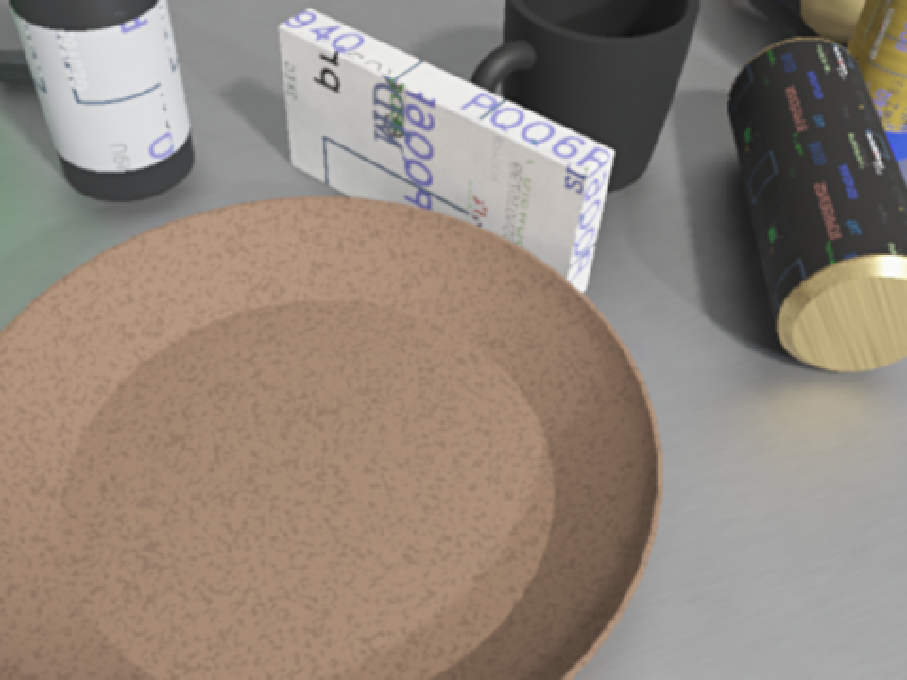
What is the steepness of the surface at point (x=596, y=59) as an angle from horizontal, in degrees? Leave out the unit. 89
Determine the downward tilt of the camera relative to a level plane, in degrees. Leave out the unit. 48
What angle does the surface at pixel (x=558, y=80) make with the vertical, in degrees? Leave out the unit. 2
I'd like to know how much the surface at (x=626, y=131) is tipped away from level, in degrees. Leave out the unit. 86
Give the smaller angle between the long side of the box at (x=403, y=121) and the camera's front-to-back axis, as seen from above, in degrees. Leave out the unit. 56
